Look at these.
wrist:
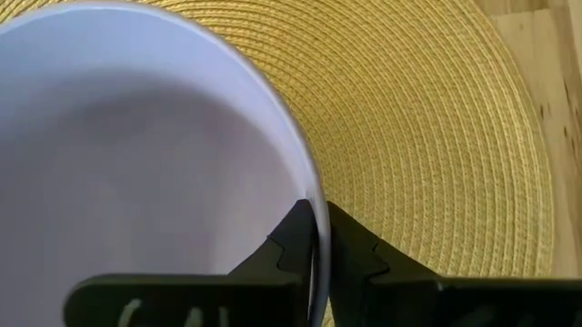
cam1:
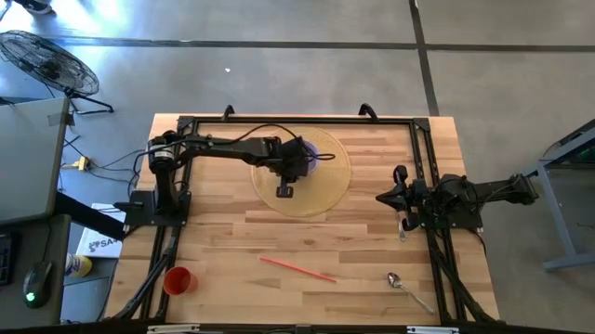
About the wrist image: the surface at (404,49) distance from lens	6.2 in
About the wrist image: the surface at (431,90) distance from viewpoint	6.1 in
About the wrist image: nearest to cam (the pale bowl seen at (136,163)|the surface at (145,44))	the surface at (145,44)
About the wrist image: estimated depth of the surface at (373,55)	6.3 in
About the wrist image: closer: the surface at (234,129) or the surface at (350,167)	the surface at (234,129)
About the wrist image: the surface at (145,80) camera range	4.5 in
